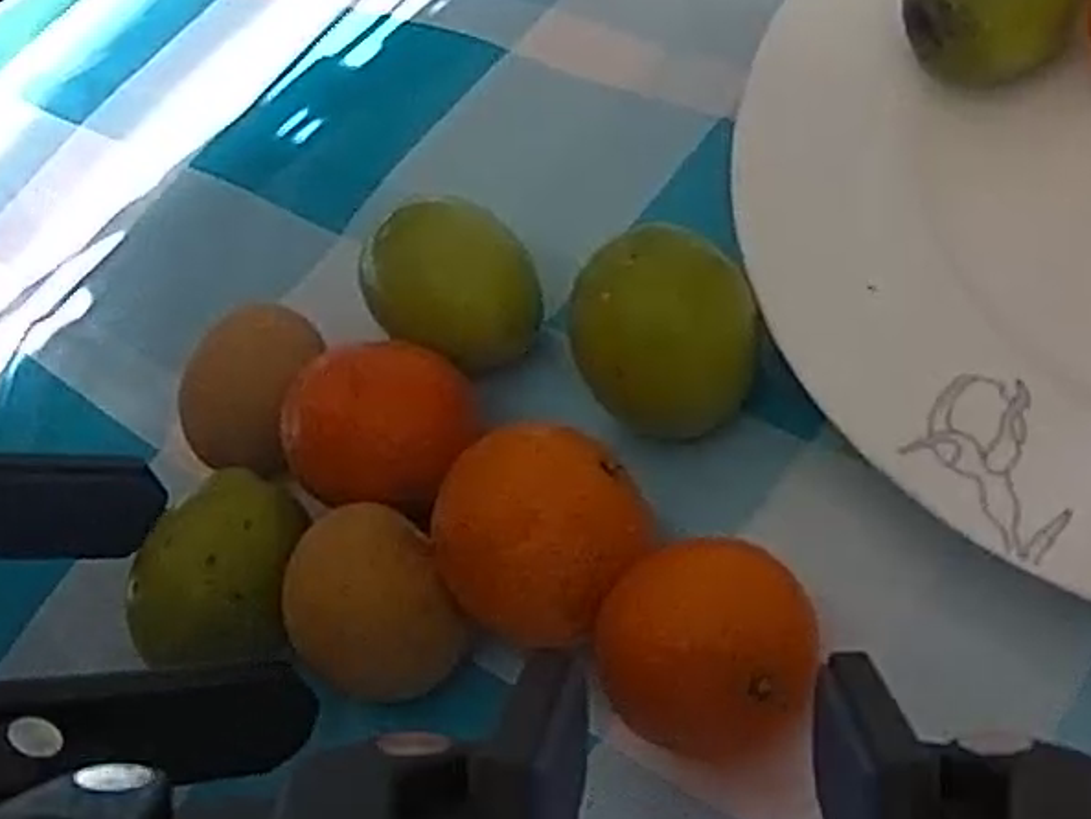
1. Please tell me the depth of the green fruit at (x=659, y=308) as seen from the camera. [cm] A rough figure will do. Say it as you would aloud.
Twenty centimetres
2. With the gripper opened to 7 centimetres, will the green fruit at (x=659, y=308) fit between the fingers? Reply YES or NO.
YES
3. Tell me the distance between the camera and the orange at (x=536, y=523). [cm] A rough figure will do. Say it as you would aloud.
Nineteen centimetres
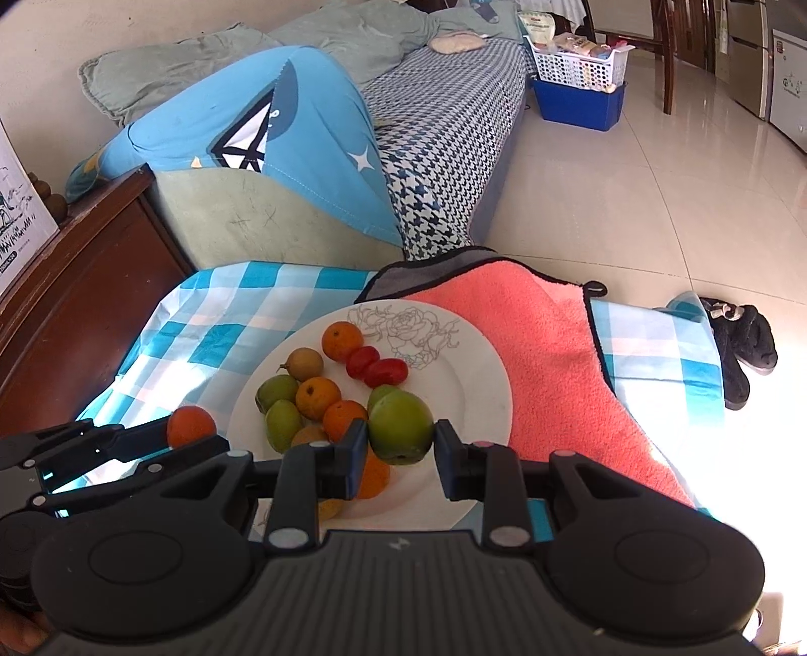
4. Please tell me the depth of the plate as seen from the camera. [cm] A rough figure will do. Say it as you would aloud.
Twenty-five centimetres
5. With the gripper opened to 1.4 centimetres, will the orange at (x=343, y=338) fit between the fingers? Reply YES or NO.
NO
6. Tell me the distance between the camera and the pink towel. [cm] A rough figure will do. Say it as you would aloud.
Twenty-four centimetres
